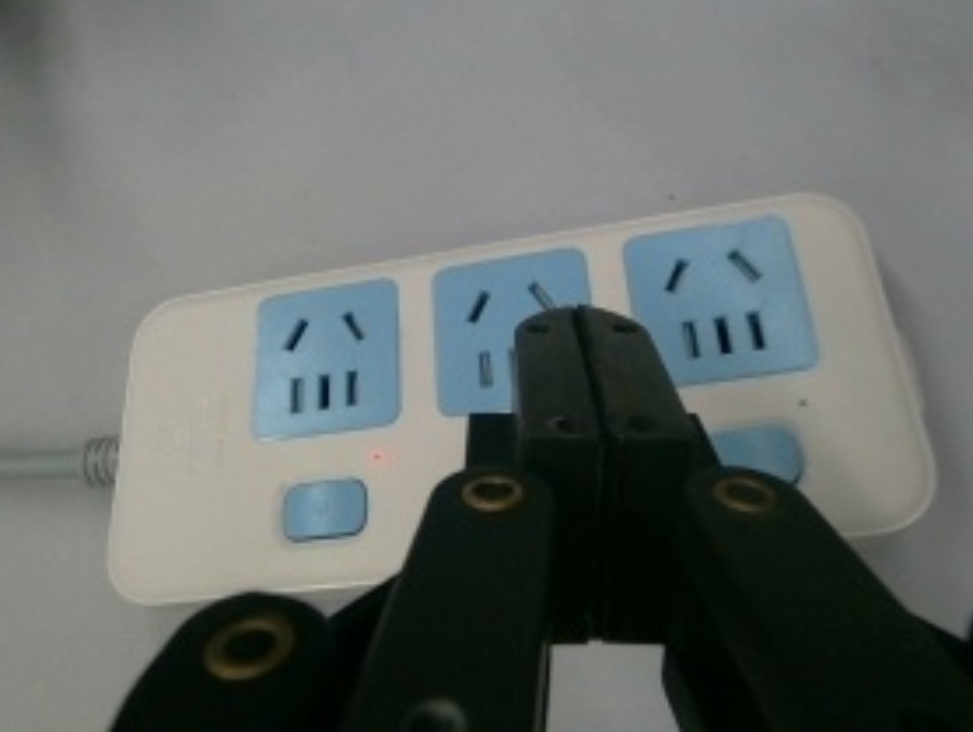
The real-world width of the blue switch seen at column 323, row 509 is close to 1.1 cm.
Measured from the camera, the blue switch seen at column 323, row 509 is 15.4 cm away.
